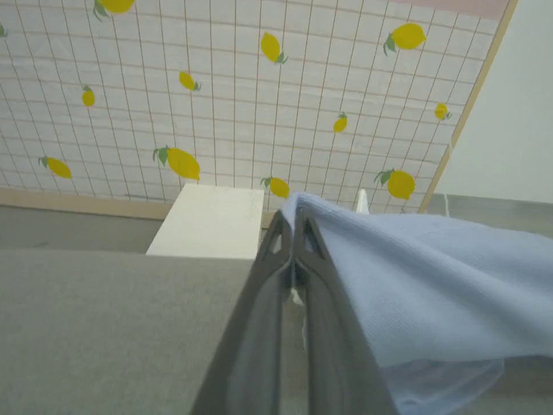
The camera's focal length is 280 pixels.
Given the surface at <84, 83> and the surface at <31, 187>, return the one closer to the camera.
the surface at <84, 83>
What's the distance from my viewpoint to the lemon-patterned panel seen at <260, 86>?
58.6cm
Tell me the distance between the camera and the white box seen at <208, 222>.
63.0cm
